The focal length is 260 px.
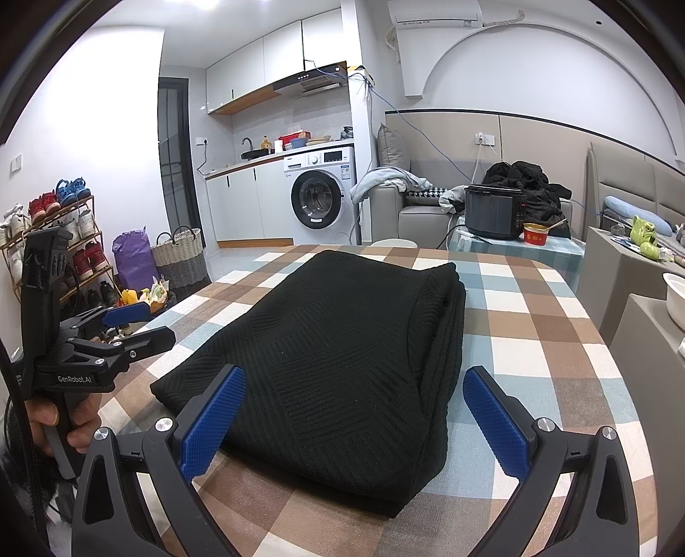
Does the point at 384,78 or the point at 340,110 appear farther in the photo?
the point at 340,110

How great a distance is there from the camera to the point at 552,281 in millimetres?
428

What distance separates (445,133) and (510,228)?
1.701 metres

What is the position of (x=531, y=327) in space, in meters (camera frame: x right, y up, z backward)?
(0.250, -0.047, -0.304)

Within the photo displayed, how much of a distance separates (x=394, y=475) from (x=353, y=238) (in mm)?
2330

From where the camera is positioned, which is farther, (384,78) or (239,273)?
(384,78)

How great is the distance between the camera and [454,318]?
0.315 meters

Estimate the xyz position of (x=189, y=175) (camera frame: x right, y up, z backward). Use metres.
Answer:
(-2.058, 1.502, -2.594)

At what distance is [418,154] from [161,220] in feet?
8.077

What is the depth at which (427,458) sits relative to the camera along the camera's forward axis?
0.156 meters

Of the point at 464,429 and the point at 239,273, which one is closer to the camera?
the point at 464,429

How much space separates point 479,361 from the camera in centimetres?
26.2

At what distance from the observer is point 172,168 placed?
2.361 metres

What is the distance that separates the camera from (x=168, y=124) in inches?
80.58

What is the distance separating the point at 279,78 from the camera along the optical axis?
78.85 inches

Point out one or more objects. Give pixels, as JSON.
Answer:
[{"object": "rack", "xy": [101, 272]}]

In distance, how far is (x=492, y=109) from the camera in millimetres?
1879

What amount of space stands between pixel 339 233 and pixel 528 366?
228.8cm
